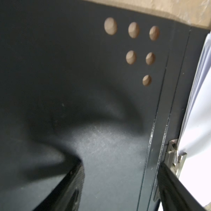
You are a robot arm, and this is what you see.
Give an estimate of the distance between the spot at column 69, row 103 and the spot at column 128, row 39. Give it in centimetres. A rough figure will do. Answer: 5 centimetres
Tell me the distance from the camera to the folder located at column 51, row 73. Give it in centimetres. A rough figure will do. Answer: 7 centimetres
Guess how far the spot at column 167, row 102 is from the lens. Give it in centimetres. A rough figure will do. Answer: 10 centimetres
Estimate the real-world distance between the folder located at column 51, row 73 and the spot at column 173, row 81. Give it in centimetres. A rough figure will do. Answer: 9 centimetres
